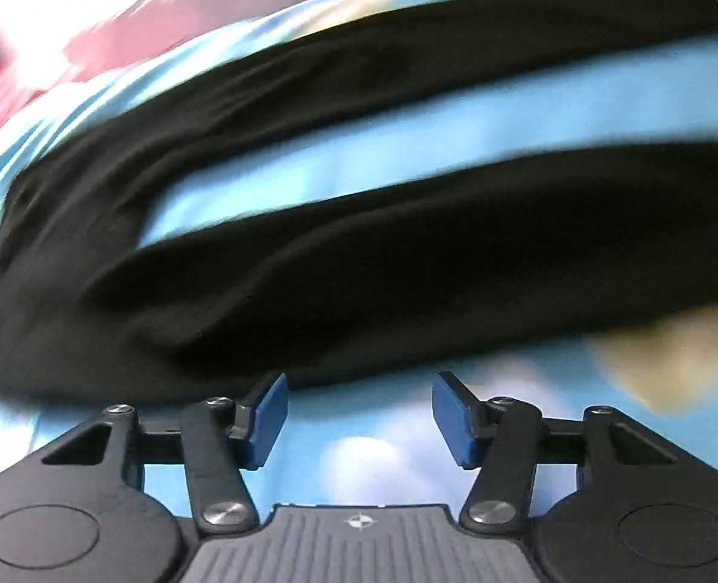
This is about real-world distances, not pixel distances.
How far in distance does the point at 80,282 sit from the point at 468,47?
346mm

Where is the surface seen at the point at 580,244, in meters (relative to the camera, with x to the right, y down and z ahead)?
(0.103, -0.021, 0.192)

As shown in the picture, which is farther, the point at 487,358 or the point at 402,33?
the point at 402,33

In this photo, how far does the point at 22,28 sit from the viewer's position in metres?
1.384

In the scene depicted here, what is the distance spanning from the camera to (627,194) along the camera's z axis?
18.9 centimetres

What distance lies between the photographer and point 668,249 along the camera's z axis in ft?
0.574

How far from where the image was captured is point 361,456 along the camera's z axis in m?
0.192

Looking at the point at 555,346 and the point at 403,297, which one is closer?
the point at 555,346

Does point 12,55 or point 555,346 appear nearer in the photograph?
point 555,346

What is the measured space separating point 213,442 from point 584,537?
6.5 cm

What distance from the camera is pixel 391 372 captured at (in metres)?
0.208

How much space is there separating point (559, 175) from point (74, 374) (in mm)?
328

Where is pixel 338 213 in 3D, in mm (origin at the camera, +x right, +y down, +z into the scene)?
(-11, -40, 234)

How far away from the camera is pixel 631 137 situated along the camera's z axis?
0.705 feet

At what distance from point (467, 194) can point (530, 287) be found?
55 mm

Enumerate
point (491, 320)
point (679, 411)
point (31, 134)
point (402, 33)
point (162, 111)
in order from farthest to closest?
point (31, 134)
point (162, 111)
point (402, 33)
point (491, 320)
point (679, 411)

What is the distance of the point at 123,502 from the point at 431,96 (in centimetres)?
30.1

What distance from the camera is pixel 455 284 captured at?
0.680ft

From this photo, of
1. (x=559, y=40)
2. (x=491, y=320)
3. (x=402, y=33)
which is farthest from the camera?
(x=402, y=33)

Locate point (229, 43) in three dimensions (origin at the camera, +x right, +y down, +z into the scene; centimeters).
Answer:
(-14.0, -26.6, 42.3)

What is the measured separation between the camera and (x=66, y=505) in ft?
0.169

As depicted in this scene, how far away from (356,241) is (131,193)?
25.1cm

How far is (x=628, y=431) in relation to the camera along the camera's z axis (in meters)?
0.077
